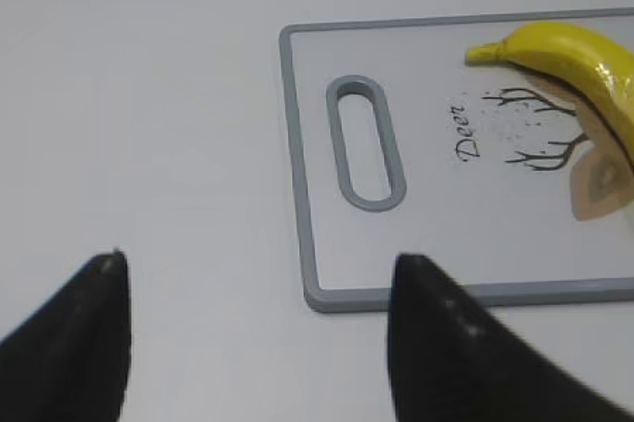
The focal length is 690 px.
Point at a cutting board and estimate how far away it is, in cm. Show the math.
Position in the image: (494, 177)
Edge pixels: (292, 170), (623, 154)
Size in the image = sqrt((623 - 292)^2 + (170 - 154)^2) = 331 px
True size ≈ 20.2 cm
Distance from the camera = focal length * true size / size in the image = 690 * 20.2 / 331 = 42.1 cm
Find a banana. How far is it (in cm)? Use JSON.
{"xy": [624, 89], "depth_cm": 42.6}
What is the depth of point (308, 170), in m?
0.433
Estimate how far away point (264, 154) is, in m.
0.446
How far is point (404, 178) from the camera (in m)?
0.424
